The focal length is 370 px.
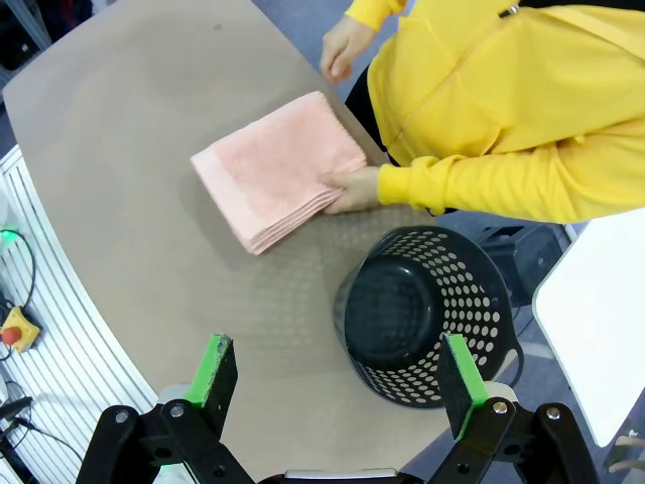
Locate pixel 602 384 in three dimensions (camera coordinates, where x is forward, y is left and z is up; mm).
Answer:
(729, -751, -366)

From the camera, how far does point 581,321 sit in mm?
730

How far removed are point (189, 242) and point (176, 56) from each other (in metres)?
0.389

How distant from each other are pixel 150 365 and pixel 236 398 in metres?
0.161

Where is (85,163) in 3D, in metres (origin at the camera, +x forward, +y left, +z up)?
(0.583, 0.456, 0.162)

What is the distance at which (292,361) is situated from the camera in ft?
1.985

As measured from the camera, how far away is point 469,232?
165.5 centimetres

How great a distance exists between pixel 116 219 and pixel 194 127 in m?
0.220

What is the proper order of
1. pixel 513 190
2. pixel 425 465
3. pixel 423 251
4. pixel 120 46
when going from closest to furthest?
pixel 513 190
pixel 423 251
pixel 120 46
pixel 425 465

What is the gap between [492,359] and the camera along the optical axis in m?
0.480

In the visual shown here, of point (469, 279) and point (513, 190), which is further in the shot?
point (469, 279)

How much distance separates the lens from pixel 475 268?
0.512 m

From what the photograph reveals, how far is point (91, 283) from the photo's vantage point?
562mm

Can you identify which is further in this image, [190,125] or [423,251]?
[190,125]

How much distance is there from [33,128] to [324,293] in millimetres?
702

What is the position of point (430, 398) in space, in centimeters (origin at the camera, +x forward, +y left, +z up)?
(48.2, -15.5, -21.6)

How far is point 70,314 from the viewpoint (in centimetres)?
67.0

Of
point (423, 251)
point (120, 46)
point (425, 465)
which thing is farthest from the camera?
point (425, 465)

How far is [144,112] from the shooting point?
612 millimetres

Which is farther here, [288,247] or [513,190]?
[288,247]

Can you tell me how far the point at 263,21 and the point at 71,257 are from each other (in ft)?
2.022

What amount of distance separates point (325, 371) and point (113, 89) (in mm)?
687

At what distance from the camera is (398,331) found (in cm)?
63.8
